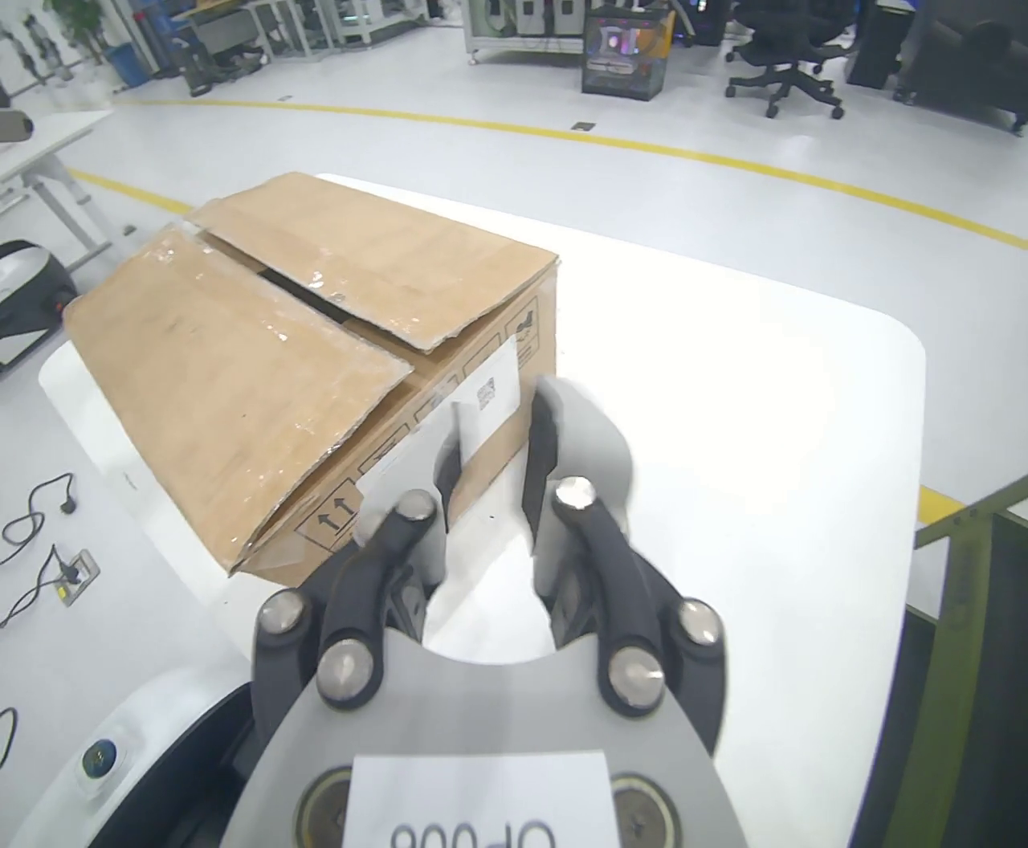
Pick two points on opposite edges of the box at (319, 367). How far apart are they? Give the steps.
True size ≈ 24.2 cm
Edges: (151, 468), (526, 245)
Apparent size = √((526 − 151)² + (468 − 245)²) = 436 px
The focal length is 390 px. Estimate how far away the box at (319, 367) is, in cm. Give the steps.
Distance from the camera = focal length × true size ÷ apparent size = 390 × 24.2 ÷ 436 = 21.6 cm
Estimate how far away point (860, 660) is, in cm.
23.0
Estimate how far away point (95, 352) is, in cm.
25.3
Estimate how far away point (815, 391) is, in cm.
34.5
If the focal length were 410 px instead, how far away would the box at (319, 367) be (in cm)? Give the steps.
Distance from the camera = focal length × true size ÷ apparent size = 410 × 24.2 ÷ 436 = 22.8 cm
